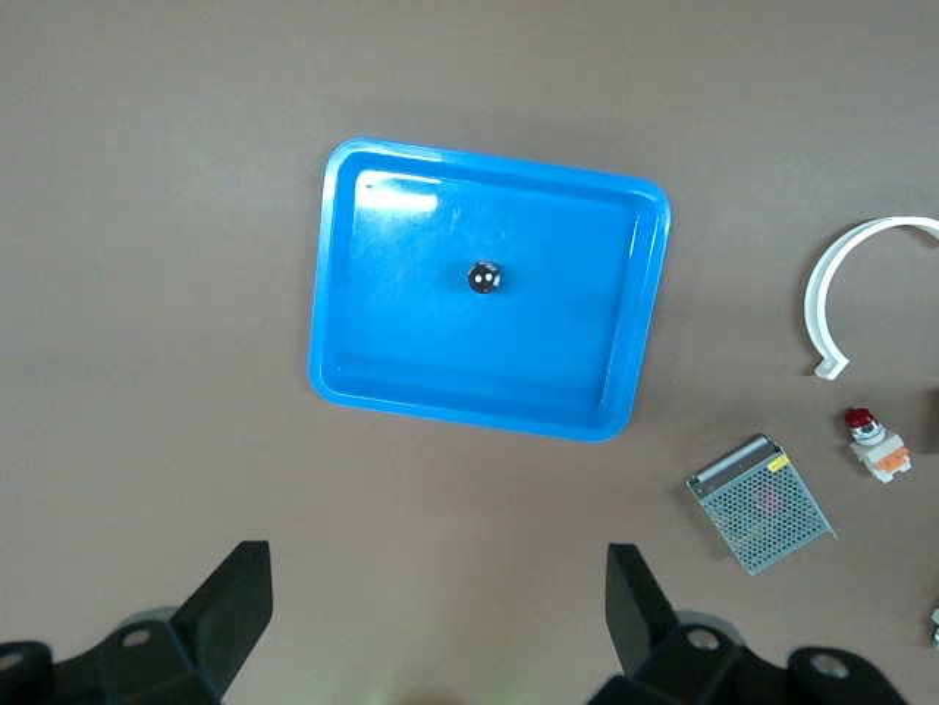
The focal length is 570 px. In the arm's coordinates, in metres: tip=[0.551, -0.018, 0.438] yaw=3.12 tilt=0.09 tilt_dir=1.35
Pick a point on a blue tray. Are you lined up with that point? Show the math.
Blue tray: at (418, 337)
Spot straight below the gripper: (472, 343)
Gap right in the image: about -0.056 m
Gap up in the image: about 0.008 m
Image right, in the arm's axes = (cos(yaw), sin(yaw)) = (cos(3.12), sin(3.12)) = (-1.000, 0.022)
Image up, in the arm's axes = (-sin(yaw), cos(yaw)) = (-0.022, -1.000)
Move = gap right * image right + gap up * image up = -0.056 * (-1.000, 0.022) + 0.008 * (-0.022, -1.000) = (0.056, -0.009) m
New position = tip + move = (0.551, -0.018) + (0.056, -0.009) = (0.607, -0.027) m
Distance to move = sqrt(0.056^2 + (-0.009)^2) = 0.057 m
Lined up (within 0.02 m)? 0.057 >= 0.02, so no
